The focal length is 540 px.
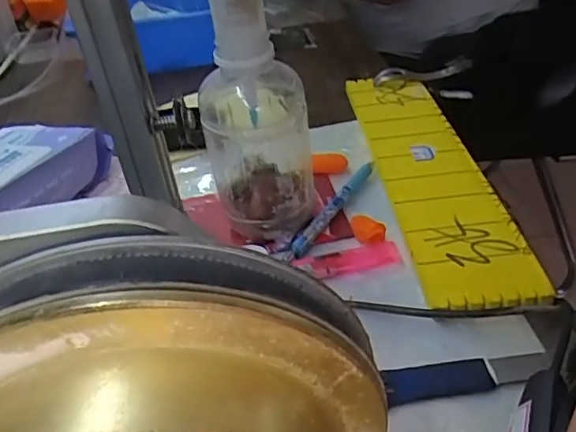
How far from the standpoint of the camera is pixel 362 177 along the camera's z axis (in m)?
0.482

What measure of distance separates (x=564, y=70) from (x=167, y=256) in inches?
33.83

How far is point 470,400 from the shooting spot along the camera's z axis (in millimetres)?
307

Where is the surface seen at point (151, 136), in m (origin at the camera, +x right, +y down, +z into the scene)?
(-0.074, -0.043, 0.291)

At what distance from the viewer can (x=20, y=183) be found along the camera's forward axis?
17.70 inches

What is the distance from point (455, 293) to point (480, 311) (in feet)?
0.067

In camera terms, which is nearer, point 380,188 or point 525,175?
point 380,188

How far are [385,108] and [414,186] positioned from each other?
14.0 cm

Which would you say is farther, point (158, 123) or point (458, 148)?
point (458, 148)

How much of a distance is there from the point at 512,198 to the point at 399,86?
2.473 feet

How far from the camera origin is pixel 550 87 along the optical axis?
84.6 centimetres

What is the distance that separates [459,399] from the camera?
12.16 inches

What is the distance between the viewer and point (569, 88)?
2.877 ft

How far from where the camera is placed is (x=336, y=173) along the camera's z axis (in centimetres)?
49.8

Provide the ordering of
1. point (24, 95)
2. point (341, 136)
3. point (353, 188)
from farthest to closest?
1. point (24, 95)
2. point (341, 136)
3. point (353, 188)

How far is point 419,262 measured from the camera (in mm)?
379

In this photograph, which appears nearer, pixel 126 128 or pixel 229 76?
pixel 126 128

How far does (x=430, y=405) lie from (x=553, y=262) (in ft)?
3.989

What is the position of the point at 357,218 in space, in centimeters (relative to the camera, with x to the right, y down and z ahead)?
(5.5, 0.2, 42.7)

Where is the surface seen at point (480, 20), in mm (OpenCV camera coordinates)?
(266, -269, 748)

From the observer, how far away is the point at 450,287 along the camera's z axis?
0.359 m

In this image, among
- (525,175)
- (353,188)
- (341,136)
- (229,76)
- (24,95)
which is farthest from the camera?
(525,175)

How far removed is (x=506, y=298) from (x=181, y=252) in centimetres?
28.4
